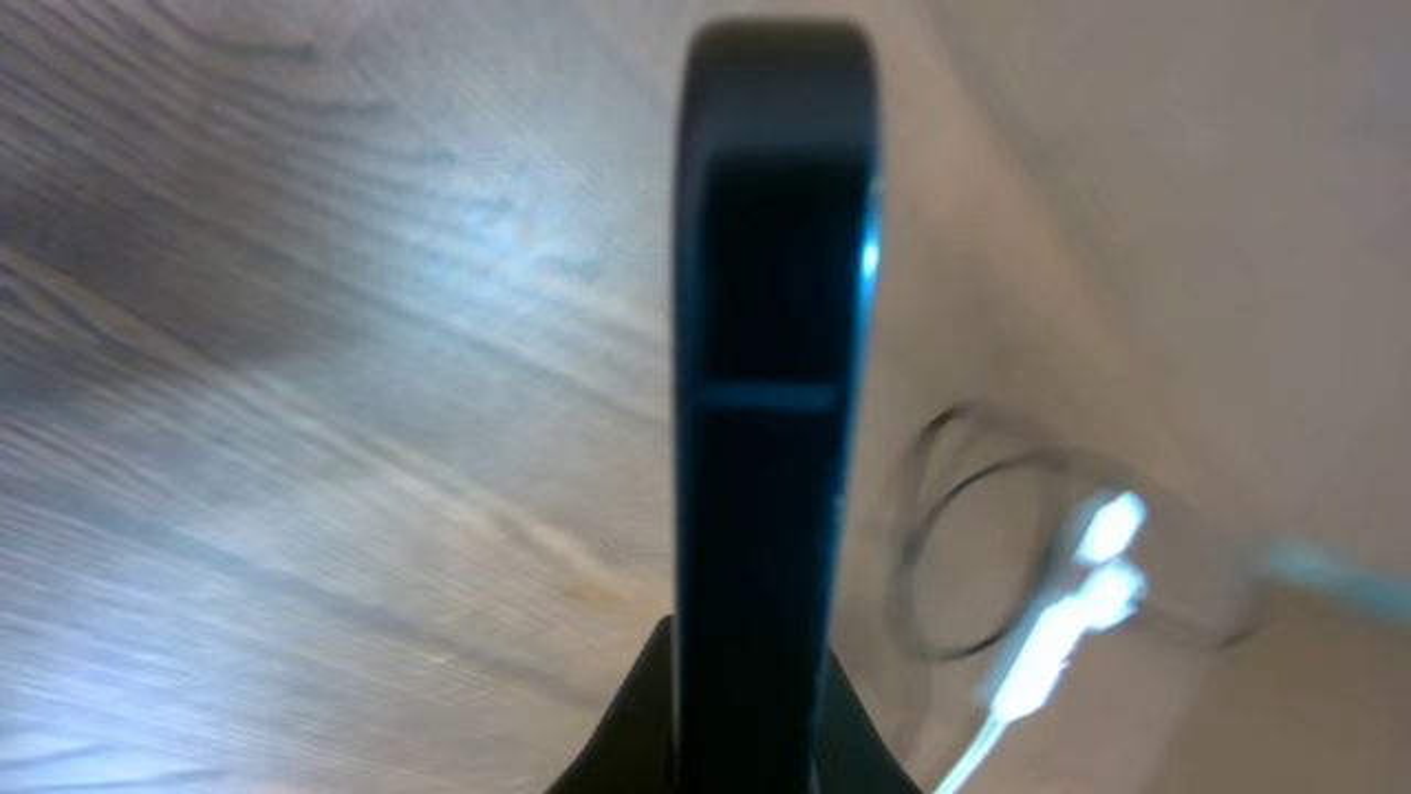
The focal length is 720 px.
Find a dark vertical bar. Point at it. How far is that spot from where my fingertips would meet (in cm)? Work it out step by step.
Where the fingertips would meet: pixel (700, 652), depth ≈ 9.5 cm
Dark vertical bar: pixel (777, 166), depth ≈ 4.2 cm
Ahead = object depth - fingertip depth = 4.2 - 9.5 = -5.3 cm
Right of the fingertips ≈ 0.5 cm
Down from the fingertips ≈ -4.7 cm
Straight-line distance = √(ahead² + right² + down²) = √((-5.3)² + 0.5² + (-4.7)²) = 7.1 cm
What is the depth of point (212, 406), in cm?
28.5
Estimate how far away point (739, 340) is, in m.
0.045
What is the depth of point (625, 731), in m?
0.064
